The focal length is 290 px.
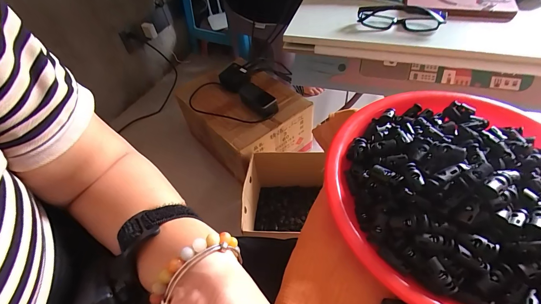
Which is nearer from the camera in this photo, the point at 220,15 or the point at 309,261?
the point at 309,261

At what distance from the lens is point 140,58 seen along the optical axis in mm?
1167

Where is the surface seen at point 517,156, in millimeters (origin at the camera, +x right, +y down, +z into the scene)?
(240, 4, 276)

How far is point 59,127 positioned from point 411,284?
11.39 inches

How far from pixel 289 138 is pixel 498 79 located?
0.51 metres

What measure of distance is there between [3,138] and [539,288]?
1.239 ft

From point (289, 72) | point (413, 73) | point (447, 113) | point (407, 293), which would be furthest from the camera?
point (289, 72)

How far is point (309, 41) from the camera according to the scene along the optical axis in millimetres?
485

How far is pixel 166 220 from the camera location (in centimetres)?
22.9

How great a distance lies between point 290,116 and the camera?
82.2cm

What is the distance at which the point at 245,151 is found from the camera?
0.76m

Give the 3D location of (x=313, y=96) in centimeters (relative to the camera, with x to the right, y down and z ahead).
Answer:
(18.0, -23.5, 119.7)

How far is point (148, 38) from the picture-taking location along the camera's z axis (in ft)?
3.78

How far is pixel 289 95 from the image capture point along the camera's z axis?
882 millimetres

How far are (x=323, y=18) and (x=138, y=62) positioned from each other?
899 mm

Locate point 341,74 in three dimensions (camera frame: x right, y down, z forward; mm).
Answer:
(144, -158, 581)

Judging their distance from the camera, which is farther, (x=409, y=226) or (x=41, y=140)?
(x=409, y=226)

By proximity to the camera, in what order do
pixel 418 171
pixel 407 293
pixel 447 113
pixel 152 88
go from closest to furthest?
1. pixel 407 293
2. pixel 418 171
3. pixel 447 113
4. pixel 152 88

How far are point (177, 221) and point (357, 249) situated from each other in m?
0.15

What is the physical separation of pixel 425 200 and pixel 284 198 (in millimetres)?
605

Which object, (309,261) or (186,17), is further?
(186,17)

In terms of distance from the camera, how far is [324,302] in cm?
24.0

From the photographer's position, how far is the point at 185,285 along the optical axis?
19.1cm
